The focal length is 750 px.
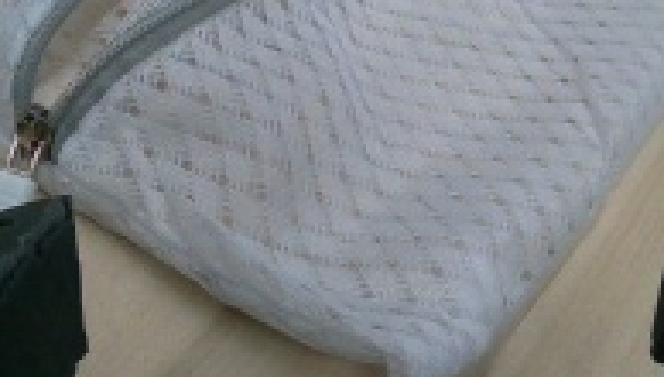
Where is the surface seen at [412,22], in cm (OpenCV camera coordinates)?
(1.8, -3.7, 16.6)

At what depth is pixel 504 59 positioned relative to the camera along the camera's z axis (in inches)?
6.42

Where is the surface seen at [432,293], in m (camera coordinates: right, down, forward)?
(0.018, 0.019, 0.134)

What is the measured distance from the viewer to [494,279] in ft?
0.447

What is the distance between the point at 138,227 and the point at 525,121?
8.1cm

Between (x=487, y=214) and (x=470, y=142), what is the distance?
0.054 ft

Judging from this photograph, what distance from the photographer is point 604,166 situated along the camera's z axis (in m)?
0.151

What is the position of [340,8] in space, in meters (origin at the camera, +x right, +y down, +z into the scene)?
(0.002, -0.039, 0.164)

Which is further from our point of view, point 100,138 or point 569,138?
point 569,138

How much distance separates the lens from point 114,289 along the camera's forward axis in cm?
12.8

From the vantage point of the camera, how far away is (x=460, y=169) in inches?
5.80

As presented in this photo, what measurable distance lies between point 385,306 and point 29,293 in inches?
2.69

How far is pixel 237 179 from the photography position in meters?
0.139

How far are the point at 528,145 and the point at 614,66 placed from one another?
1.24 inches

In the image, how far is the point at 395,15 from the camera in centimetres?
16.7

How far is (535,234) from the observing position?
0.465 ft

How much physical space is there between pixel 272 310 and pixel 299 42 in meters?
0.059

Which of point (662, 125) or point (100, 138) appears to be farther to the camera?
point (662, 125)

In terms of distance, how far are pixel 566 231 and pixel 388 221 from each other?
0.112 feet

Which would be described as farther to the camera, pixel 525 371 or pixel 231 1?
pixel 231 1

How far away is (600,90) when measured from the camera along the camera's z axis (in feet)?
0.530
